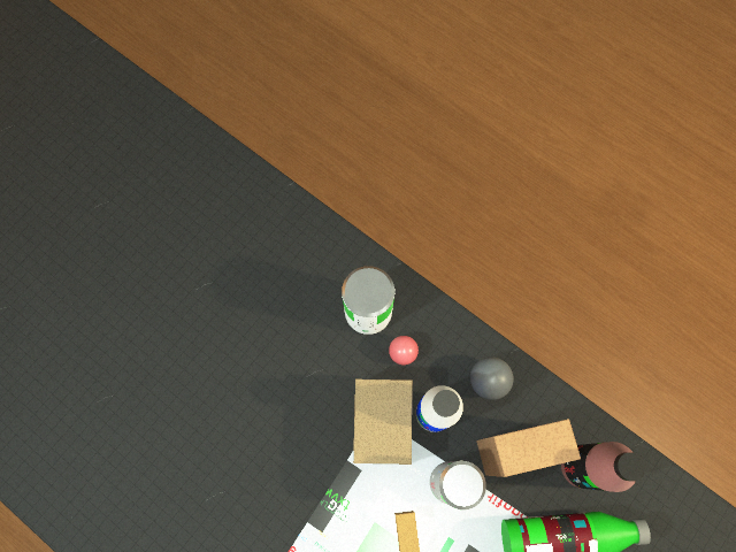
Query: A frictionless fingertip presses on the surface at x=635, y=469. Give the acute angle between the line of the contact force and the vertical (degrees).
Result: 0
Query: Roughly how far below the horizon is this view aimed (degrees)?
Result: 74
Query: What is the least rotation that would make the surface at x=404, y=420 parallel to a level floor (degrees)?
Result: 0
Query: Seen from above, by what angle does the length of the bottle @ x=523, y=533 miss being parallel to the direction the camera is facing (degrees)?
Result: 86
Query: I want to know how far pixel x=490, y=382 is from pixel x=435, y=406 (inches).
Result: 5.3
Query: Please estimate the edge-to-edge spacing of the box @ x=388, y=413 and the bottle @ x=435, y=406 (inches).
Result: 0.4
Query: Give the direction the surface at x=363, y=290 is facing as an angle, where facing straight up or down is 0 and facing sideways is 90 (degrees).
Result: 0
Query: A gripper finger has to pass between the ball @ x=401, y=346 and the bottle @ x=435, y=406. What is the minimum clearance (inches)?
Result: 1.9
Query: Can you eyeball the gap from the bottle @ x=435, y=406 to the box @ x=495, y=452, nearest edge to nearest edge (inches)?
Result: 1.6
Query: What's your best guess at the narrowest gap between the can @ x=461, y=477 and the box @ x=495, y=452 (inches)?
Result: 0.9
